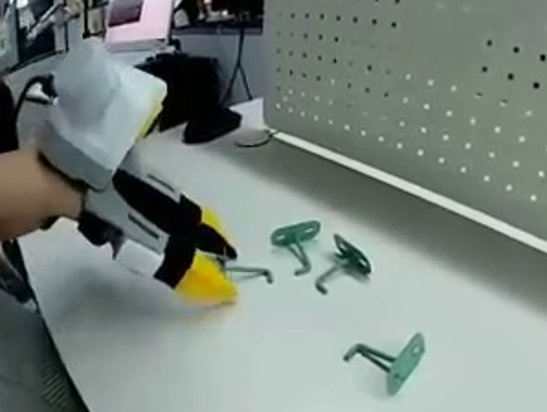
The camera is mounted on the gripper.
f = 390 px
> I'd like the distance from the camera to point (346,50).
Around 0.410 m
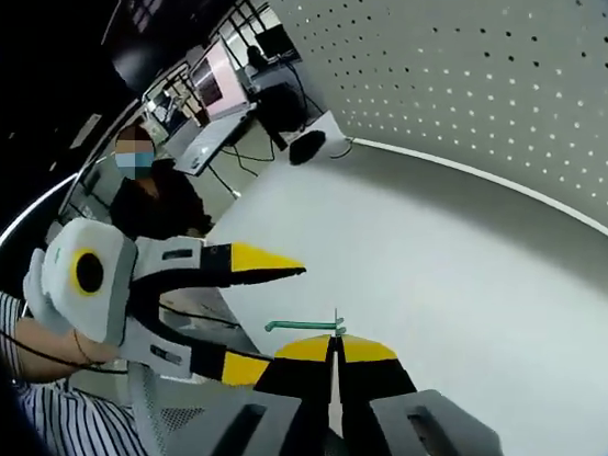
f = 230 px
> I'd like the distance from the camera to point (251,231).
Around 0.434 m
